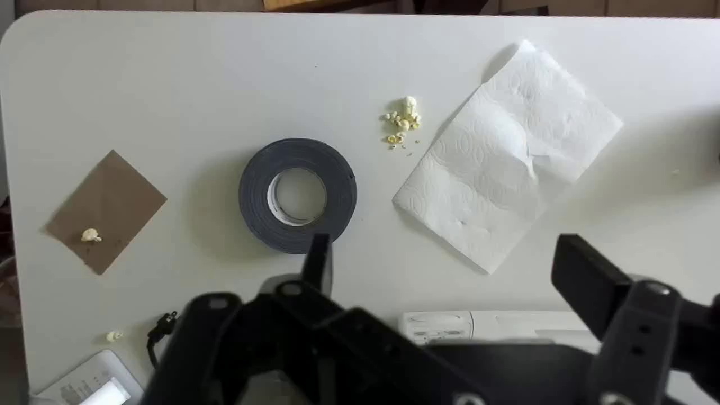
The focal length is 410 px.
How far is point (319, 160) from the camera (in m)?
0.53
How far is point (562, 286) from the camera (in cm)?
15.3
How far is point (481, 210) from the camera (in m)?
0.57
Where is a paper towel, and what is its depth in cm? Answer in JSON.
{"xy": [529, 133], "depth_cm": 55.0}
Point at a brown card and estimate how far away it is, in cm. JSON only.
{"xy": [116, 200], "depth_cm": 60.7}
